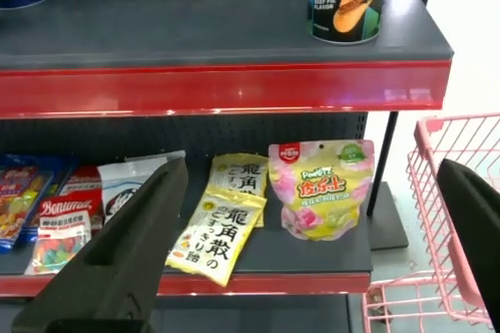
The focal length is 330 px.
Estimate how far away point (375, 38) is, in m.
0.287
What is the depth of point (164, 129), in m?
0.735
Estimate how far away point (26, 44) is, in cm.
29.7
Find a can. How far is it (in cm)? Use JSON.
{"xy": [343, 19], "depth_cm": 26.5}
